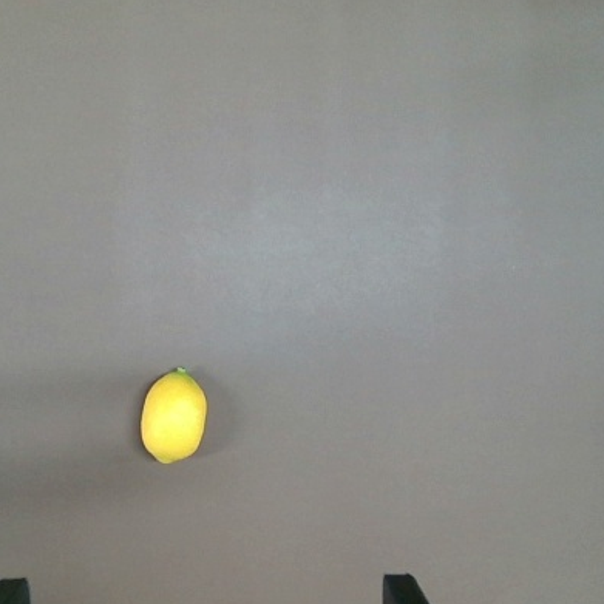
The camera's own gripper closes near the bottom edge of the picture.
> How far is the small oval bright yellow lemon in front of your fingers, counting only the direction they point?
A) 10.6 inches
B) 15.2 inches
B
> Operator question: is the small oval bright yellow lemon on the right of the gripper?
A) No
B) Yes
A
